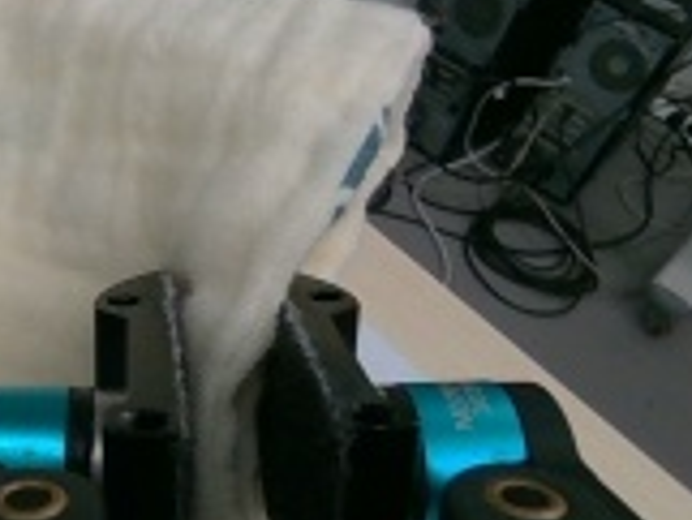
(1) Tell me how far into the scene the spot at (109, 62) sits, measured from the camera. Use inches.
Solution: The camera is 5 inches from the spot at (109, 62).
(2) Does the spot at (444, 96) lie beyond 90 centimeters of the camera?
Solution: yes
